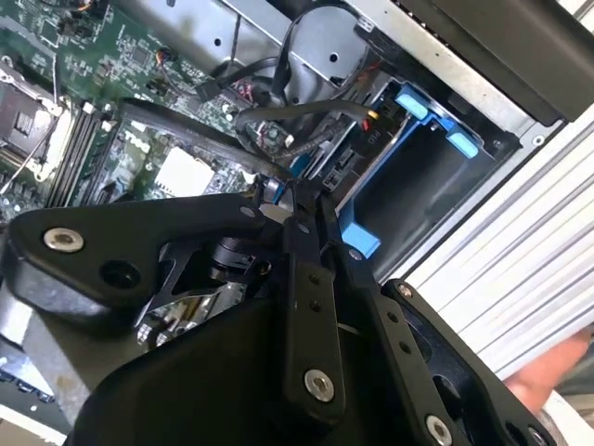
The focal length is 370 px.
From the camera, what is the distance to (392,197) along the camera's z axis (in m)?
0.28

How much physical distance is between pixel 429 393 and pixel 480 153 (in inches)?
6.24

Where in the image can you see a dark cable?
[304, 111]

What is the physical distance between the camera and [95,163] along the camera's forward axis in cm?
34.8

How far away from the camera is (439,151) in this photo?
0.26 meters

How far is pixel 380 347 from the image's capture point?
0.08 metres

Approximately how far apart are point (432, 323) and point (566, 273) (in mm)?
363

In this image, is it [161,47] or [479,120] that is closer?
[479,120]

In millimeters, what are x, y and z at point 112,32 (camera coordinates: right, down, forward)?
(-155, -161, 309)

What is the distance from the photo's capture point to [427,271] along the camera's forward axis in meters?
0.40

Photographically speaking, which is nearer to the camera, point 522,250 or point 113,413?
point 113,413

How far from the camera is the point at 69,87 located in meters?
0.33

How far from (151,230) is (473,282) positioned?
387 millimetres

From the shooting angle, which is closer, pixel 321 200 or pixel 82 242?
pixel 82 242

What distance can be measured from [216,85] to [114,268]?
0.26 meters

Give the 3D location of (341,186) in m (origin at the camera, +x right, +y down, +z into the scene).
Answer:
(0.025, -0.020, 0.207)

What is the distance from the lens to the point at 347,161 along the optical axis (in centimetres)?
19.9

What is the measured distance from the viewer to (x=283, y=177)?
6.15 inches
